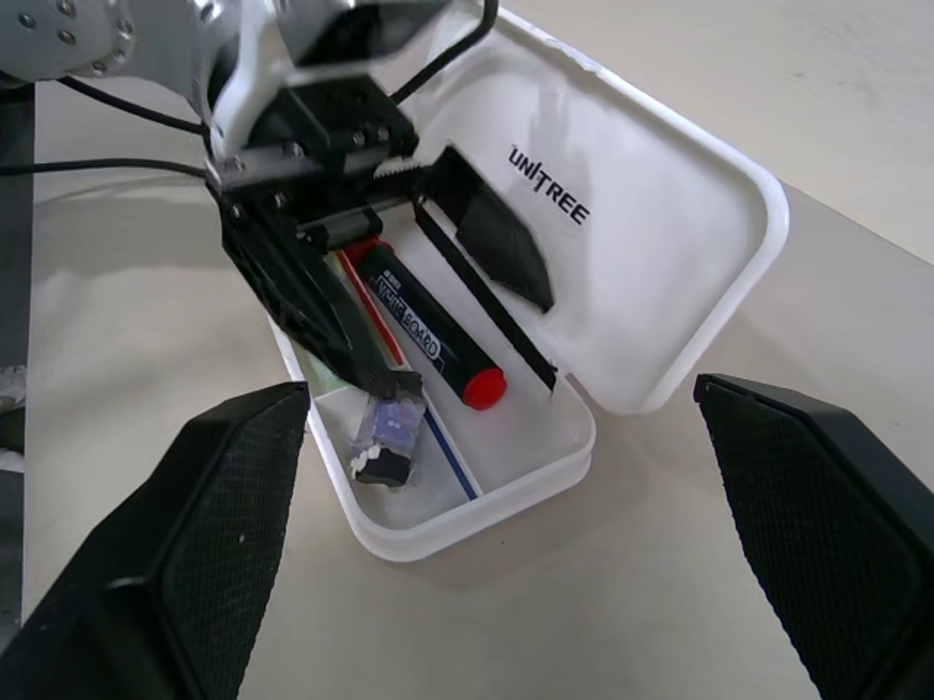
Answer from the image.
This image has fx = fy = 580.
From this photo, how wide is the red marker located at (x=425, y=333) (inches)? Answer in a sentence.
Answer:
A grasp on the red marker located at (x=425, y=333) requires a jaw opening of about 0.7 inches.
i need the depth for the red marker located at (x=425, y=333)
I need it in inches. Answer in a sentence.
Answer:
The camera sees the red marker located at (x=425, y=333) at a depth of 8.6 inches.
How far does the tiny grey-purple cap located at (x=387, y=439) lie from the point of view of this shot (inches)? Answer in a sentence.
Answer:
The camera sees the tiny grey-purple cap located at (x=387, y=439) at a depth of 7.2 inches.
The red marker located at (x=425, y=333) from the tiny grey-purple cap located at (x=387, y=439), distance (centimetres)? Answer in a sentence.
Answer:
Measured point to point, the red marker located at (x=425, y=333) and the tiny grey-purple cap located at (x=387, y=439) are 5.1 centimetres apart.
